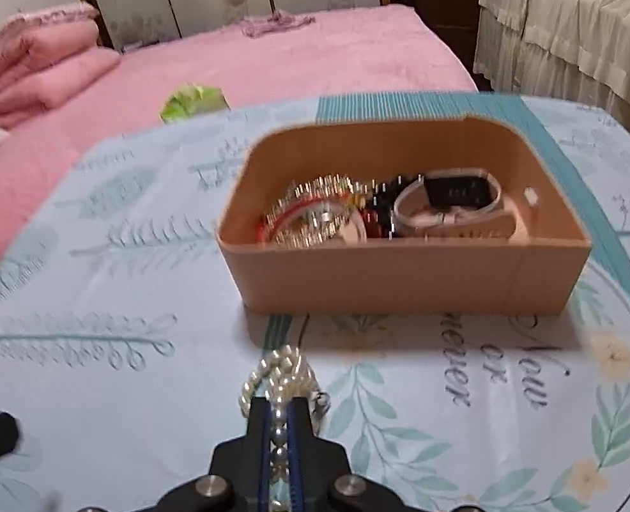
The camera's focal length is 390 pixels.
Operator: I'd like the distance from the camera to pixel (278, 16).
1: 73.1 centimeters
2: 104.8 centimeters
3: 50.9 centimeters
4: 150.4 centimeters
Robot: 4
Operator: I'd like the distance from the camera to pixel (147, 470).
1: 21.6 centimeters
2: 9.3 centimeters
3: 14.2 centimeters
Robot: 3
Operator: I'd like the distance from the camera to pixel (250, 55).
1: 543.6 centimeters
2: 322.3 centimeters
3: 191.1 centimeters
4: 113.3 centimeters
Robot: 4
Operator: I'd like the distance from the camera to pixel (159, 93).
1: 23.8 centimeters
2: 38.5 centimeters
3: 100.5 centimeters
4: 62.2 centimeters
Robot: 3
